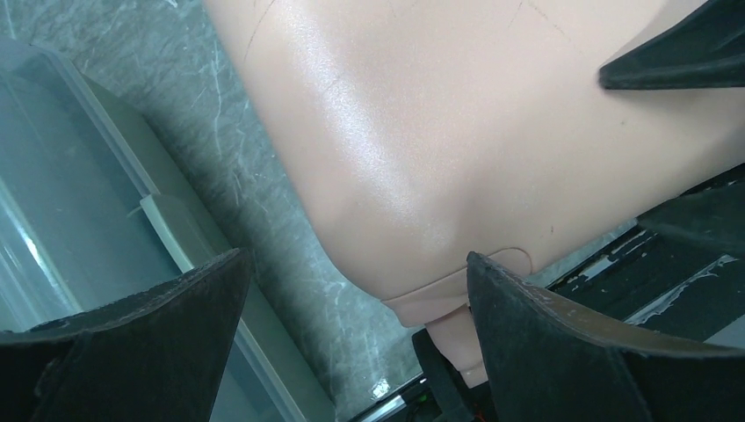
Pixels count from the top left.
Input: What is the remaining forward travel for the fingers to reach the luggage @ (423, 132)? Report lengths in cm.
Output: ~5.4 centimeters
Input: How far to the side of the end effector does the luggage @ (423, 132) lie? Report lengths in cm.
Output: right: 2.8 centimeters
